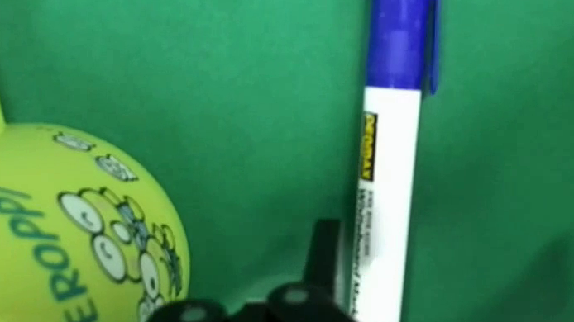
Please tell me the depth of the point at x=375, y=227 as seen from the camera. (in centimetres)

about 16.8 centimetres

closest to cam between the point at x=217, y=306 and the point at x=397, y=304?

the point at x=217, y=306

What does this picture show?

A whiteboard marker and a rounded yellow-green object with cartoon frog faces rest on a green surface, with dark gripper parts at the bottom edge.

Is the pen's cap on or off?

The cap is on.

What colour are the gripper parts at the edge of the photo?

Black or very dark

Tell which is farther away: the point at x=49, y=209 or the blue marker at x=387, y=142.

the blue marker

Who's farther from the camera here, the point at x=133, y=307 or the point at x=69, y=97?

the point at x=69, y=97

